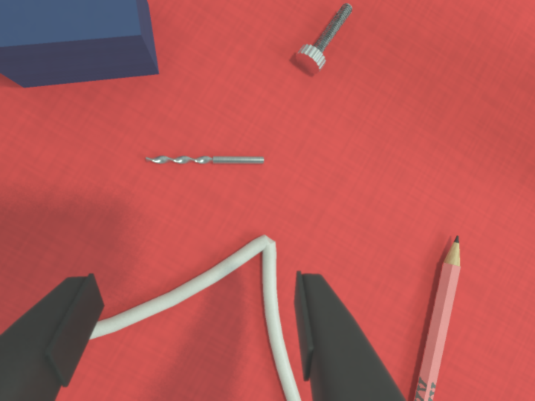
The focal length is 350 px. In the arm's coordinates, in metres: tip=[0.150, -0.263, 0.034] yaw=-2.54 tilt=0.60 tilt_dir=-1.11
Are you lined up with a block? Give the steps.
Block: at (75, 41)
Spot straight below the gripper: (207, 259)
Error right in the picture ≈ -0.047 m
Error up in the picture ≈ 0.088 m
Picture right, in the arm's axes = (cos(yaw), sin(yaw)) = (cos(-2.54), sin(-2.54)) = (-0.824, -0.566)
Picture up, in the arm's axes = (-sin(yaw), cos(yaw)) = (0.566, -0.824)
Move = error right × picture right + error up × picture up = -0.047 × (-0.824, -0.566) + 0.088 × (0.566, -0.824) = (0.089, -0.046) m
New position = tip + move = (0.150, -0.263) + (0.089, -0.046) = (0.239, -0.309) m
Distance to move = √(0.089² + (-0.046)²) = 0.100 m
Lined up (within 0.02 m)? 0.100 ≥ 0.02, so no
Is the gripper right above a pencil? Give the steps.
Pencil: at (438, 324)
Spot straight below the gripper: (207, 259)
Error right in the picture ≈ 0.116 m
Error up in the picture ≈ -0.035 m
Picture right, in the arm's axes = (cos(yaw), sin(yaw)) = (cos(-2.54), sin(-2.54)) = (-0.824, -0.566)
Picture up, in the arm's axes = (-sin(yaw), cos(yaw)) = (0.566, -0.824)
Move = error right × picture right + error up × picture up = 0.116 × (-0.824, -0.566) + (-0.035) × (0.566, -0.824) = (-0.115, -0.037) m
New position = tip + move = (0.150, -0.263) + (-0.115, -0.037) = (0.035, -0.300) m
Distance to move = √((-0.115)² + (-0.037)²) = 0.121 m
Lined up (within 0.02 m)? 0.121 ≥ 0.02, so no
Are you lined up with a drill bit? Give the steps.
Drill bit: at (209, 160)
Spot straight below the gripper: (207, 259)
Error right in the picture ≈ 0.001 m
Error up in the picture ≈ 0.049 m
Picture right, in the arm's axes = (cos(yaw), sin(yaw)) = (cos(-2.54), sin(-2.54)) = (-0.824, -0.566)
Picture up, in the arm's axes = (-sin(yaw), cos(yaw)) = (0.566, -0.824)
Move = error right × picture right + error up × picture up = 0.001 × (-0.824, -0.566) + 0.049 × (0.566, -0.824) = (0.027, -0.041) m
New position = tip + move = (0.150, -0.263) + (0.027, -0.041) = (0.177, -0.304) m
Distance to move = √(0.027² + (-0.041)²) = 0.049 m
Lined up (within 0.02 m)? 0.049 ≥ 0.02, so no
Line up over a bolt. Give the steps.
Bolt: at (313, 53)
Spot straight below the gripper: (207, 259)
Error right in the picture ≈ 0.051 m
Error up in the picture ≈ 0.099 m
Picture right, in the arm's axes = (cos(yaw), sin(yaw)) = (cos(-2.54), sin(-2.54)) = (-0.824, -0.566)
Picture up, in the arm's axes = (-sin(yaw), cos(yaw)) = (0.566, -0.824)
Move = error right × picture right + error up × picture up = 0.051 × (-0.824, -0.566) + 0.099 × (0.566, -0.824) = (0.014, -0.110) m
New position = tip + move = (0.150, -0.263) + (0.014, -0.110) = (0.164, -0.373) m
Distance to move = √(0.014² + (-0.110)²) = 0.111 m
Lined up before moving (within 0.02 m)? 0.111 ≥ 0.02, so no
